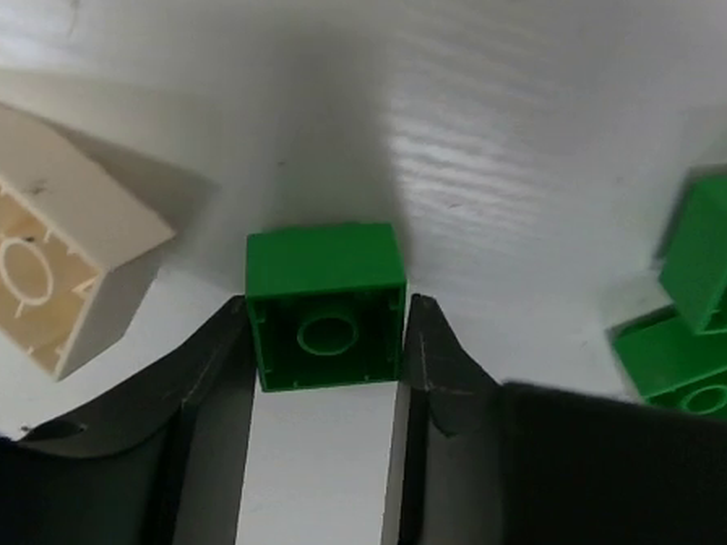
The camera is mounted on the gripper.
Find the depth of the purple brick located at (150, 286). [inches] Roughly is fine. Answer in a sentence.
I don't see a purple brick.

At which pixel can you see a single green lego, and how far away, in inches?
(326, 305), 5in

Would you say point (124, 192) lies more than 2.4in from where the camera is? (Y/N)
Y

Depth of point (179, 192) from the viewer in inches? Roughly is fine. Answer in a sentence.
The camera is 5in from point (179, 192).

